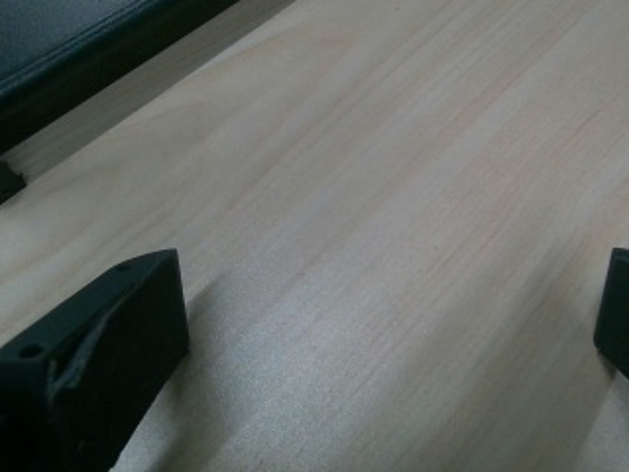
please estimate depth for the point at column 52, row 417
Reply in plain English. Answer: From where the picture was taken, the point at column 52, row 417 is about 6.1 cm away.
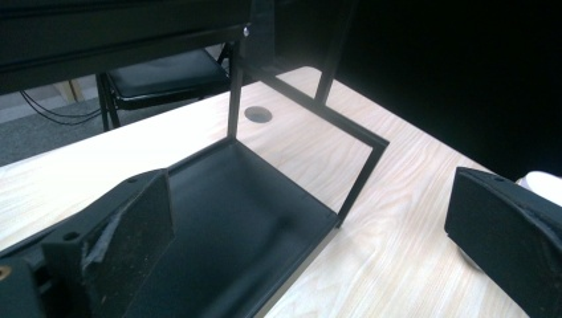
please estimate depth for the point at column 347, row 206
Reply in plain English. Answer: From where the picture was taken, the point at column 347, row 206 is about 31.2 cm away.
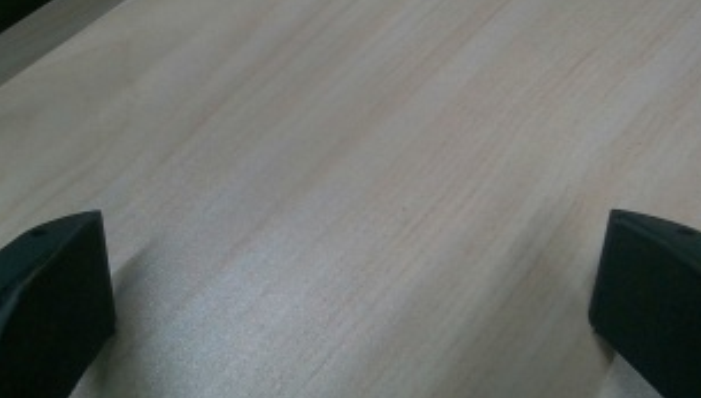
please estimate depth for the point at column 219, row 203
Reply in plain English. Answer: From where the picture was taken, the point at column 219, row 203 is about 12.7 cm away.
